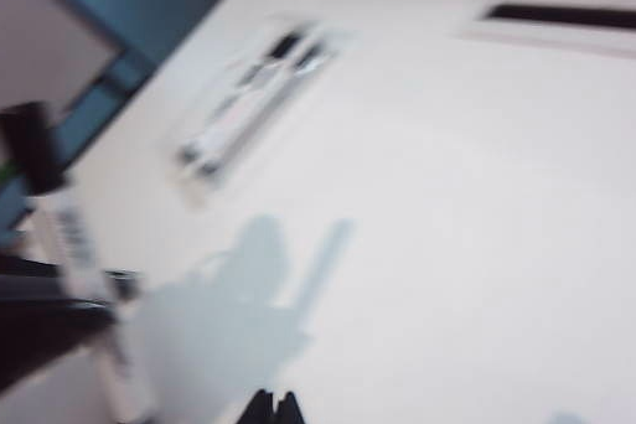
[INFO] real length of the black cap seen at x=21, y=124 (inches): 1.2
